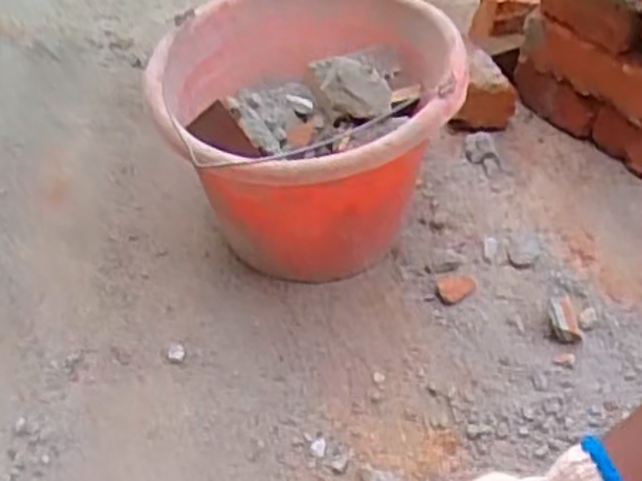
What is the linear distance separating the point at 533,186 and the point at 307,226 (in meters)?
0.245

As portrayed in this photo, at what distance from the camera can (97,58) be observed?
0.869 meters

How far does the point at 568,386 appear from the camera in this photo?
0.589m

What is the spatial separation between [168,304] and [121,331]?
1.62 inches

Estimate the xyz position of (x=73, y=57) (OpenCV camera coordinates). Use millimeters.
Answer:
(-257, -190, 879)

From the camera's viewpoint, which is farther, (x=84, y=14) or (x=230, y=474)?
(x=84, y=14)

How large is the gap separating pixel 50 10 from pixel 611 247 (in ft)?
2.136

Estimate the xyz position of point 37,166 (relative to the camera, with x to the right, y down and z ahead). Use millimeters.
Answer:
(-253, -66, 758)

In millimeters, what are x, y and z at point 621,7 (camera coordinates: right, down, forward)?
(239, -186, 664)

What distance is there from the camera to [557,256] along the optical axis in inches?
26.75

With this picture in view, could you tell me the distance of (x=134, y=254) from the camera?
689 mm

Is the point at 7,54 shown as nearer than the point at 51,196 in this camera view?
No

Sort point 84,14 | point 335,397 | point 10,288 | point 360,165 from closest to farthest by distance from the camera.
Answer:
point 360,165, point 335,397, point 10,288, point 84,14

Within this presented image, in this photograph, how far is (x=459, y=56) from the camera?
23.11 inches

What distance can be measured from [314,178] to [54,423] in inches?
9.55

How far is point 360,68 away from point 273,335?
0.210 m

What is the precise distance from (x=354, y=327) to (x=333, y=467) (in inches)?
4.66

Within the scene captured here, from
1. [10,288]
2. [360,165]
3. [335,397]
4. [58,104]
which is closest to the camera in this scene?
[360,165]

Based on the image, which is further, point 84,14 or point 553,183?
point 84,14

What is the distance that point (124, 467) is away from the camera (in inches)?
21.67

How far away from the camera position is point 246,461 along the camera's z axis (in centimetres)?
55.2

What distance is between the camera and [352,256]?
25.65 inches

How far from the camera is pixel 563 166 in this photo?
76.4 centimetres
